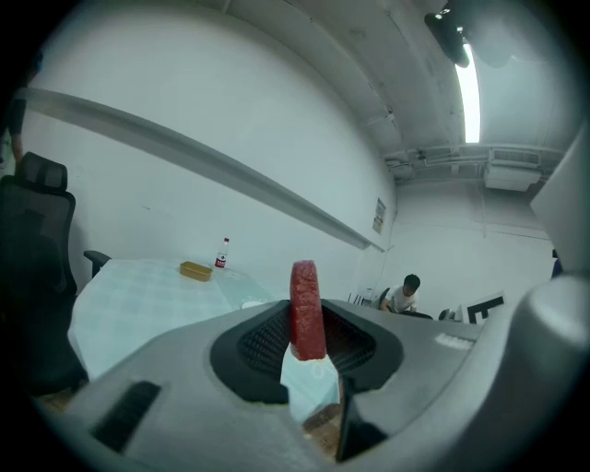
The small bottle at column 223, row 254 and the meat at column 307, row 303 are 0.889 m apart.
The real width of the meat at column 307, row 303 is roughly 0.022 m.
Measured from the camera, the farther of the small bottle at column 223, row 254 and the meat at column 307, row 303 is the small bottle.
